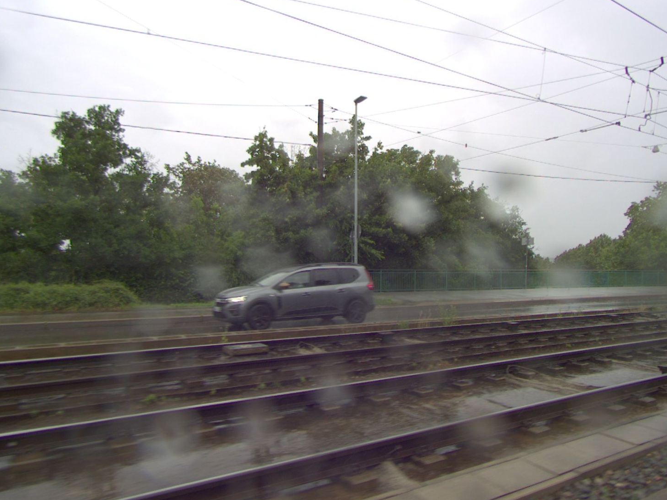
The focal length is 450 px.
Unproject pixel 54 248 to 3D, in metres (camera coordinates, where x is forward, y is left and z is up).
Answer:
(18.35, 11.67, 0.07)

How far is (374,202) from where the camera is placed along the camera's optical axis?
28667mm

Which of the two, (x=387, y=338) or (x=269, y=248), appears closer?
(x=387, y=338)

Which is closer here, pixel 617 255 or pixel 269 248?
pixel 269 248

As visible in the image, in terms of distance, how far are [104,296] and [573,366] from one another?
13.0m

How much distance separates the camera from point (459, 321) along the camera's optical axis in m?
10.9

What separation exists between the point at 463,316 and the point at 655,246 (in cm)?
4126

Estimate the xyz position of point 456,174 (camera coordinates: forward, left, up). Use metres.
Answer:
(30.21, -8.04, 4.73)

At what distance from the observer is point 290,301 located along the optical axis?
37.4 feet

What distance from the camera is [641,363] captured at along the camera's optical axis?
23.7ft

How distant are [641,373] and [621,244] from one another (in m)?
52.6

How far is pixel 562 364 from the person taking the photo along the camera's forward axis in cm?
711

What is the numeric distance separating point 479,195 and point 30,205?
54701 millimetres

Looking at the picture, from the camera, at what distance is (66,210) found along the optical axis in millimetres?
17978

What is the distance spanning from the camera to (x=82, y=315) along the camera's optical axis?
13.7 meters

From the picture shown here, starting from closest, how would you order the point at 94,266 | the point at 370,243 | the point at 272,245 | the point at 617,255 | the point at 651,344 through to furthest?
the point at 651,344
the point at 94,266
the point at 272,245
the point at 370,243
the point at 617,255

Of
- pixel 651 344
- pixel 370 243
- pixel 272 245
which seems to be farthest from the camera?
pixel 370 243

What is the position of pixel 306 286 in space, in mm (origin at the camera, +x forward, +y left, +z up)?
(11745, 720, -916)

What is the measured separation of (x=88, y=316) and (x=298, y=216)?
1459cm

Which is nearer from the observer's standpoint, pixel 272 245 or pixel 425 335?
pixel 425 335

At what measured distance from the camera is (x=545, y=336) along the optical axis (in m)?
9.91

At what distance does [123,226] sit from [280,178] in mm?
8462

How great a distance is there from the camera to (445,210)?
27.6 meters
